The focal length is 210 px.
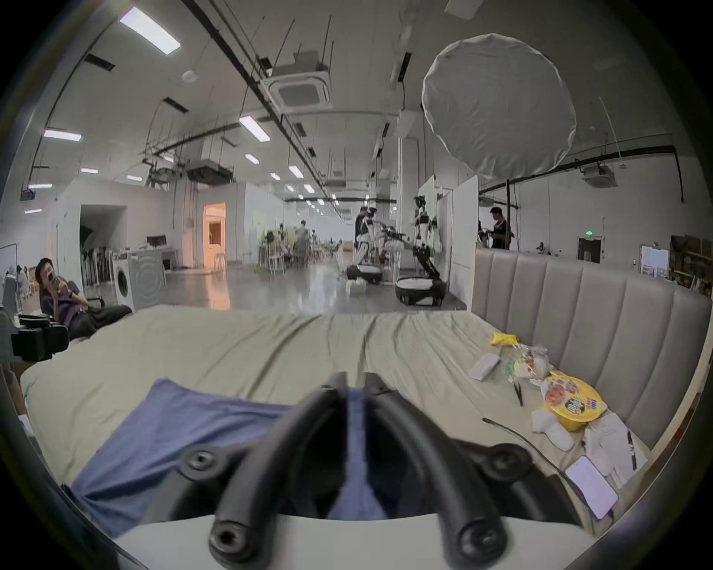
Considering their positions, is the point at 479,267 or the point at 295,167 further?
the point at 295,167

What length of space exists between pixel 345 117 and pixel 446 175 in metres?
3.891

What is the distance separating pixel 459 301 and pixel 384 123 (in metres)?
5.516

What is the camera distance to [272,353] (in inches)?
24.75

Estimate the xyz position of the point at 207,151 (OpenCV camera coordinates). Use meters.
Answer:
(-5.006, -4.488, 4.953)

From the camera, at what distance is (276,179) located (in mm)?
7042

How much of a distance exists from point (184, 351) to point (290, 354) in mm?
396

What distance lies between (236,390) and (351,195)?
7.811 meters

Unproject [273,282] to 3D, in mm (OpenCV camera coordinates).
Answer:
(-1792, -51, 4345)

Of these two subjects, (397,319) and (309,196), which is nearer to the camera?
(397,319)

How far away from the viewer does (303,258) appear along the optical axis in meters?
6.401

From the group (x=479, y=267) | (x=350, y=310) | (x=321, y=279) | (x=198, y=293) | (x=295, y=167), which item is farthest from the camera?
(x=295, y=167)

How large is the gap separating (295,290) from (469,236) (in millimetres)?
3010

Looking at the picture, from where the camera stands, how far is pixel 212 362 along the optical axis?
20.74 inches

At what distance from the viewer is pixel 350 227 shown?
7.010m

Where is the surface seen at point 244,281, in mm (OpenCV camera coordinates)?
(-2643, -99, 4511)

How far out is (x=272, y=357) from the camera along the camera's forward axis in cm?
60.8

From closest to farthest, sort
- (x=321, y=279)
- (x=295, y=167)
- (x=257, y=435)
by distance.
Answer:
(x=257, y=435)
(x=321, y=279)
(x=295, y=167)

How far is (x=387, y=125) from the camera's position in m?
5.242

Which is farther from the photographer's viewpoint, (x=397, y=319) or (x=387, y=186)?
(x=387, y=186)

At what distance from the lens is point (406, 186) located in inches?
219.66

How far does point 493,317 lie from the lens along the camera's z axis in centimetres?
84.1

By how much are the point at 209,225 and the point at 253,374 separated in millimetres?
7957
